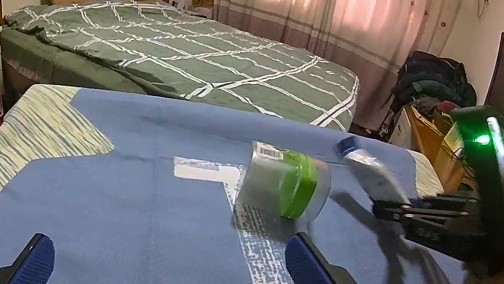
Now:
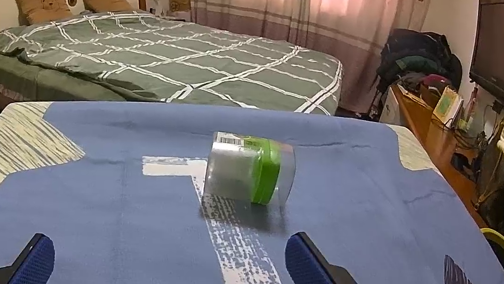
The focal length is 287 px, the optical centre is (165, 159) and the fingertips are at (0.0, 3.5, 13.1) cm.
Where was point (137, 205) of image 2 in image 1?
[169, 207]
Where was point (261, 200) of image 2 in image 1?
[292, 215]
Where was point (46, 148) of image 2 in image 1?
[72, 136]
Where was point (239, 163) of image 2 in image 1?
[273, 175]
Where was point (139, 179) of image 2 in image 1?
[170, 180]
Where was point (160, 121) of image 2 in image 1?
[192, 121]
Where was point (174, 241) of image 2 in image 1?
[206, 250]
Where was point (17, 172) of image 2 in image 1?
[40, 159]
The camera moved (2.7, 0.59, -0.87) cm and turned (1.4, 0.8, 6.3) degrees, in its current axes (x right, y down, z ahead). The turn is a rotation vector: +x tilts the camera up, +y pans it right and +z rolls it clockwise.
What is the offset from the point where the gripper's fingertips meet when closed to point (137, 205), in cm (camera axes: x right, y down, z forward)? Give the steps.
Same point in image 1: (169, 207)
Lens distortion: small
With the camera's turn undone = (169, 207) rotated by (-1.4, -0.8, -6.3) degrees = (171, 214)
Parallax in x = 171 - 137 = 34 px
Pixels from centre = 171 - 165 = 6 px
Depth = (focal length * move right - pixels from centre * move ahead) / parallax = (287 * 2.7 - 6 * (-0.87)) / 34 = (774.9 - (-5.22)) / 34 = 780.12 / 34 = 22.9 cm
Right of the camera = (x - centre x) * depth / focal length = (137 - 165) * 22.9 / 287 = -2.2 cm
Down from the camera = (y - centre y) * depth / focal length = (205 - 159) * 22.9 / 287 = 3.7 cm
From the fingertips = (right, down, depth) - fingertips = (-2.2, 3.7, 22.9) - (0.0, 3.5, 13.1) = (-2.2, 0.2, 9.8) cm
Between the fingers? no
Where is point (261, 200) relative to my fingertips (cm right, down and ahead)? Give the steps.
Same point in image 1: (292, 215)
Lens distortion: too large to triangulate
Estimated depth ≈ 23.2 cm
Right of the camera ≈ 8.2 cm
Down from the camera ≈ 3.5 cm
From the fingertips = (right, down, depth) - fingertips = (8.2, 3.5, 23.2) - (0.0, 3.5, 13.1) = (8.2, 0.0, 10.1) cm
Between the fingers? no
